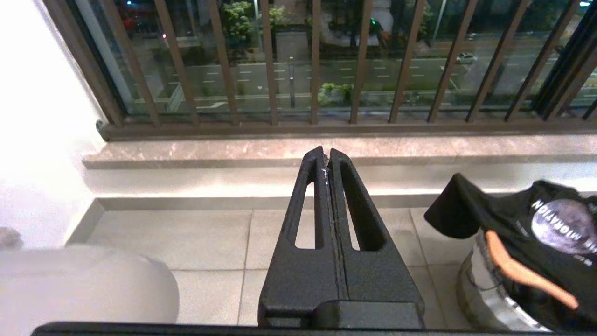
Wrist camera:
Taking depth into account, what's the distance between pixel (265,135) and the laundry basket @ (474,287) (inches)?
27.6 inches
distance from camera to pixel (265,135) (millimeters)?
977 millimeters
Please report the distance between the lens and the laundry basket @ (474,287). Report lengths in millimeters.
724 millimeters
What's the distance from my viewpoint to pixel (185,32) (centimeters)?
79.2 centimeters
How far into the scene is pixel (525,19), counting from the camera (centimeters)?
78.0 centimeters
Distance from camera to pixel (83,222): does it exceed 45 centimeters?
yep
